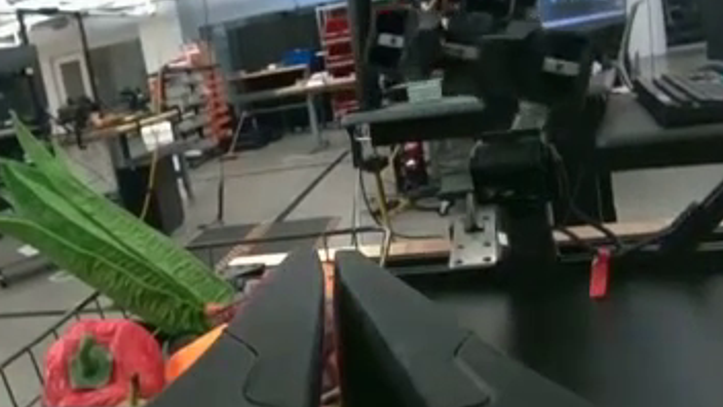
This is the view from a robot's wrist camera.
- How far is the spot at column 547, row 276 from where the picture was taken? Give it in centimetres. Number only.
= 73.3
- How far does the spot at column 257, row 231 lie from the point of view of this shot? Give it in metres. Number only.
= 4.143
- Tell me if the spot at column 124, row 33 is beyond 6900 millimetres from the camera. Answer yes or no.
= No.
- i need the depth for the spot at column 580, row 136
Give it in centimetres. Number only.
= 111.3
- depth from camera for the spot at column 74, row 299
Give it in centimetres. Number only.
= 356.2
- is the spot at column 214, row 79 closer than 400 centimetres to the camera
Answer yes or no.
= No.
